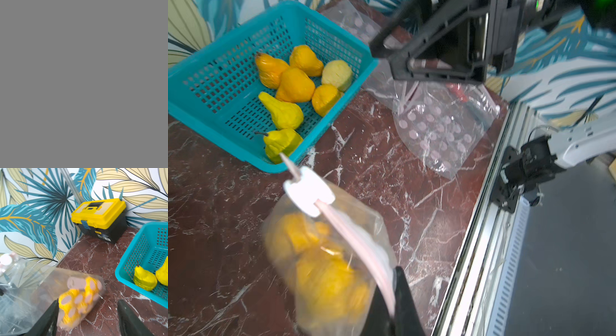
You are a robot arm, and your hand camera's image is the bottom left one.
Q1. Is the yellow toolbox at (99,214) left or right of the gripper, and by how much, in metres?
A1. Right: 0.056 metres

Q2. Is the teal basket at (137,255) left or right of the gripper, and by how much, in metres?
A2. Right: 0.193 metres

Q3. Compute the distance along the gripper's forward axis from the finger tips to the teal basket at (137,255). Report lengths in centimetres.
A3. About 26.4 centimetres

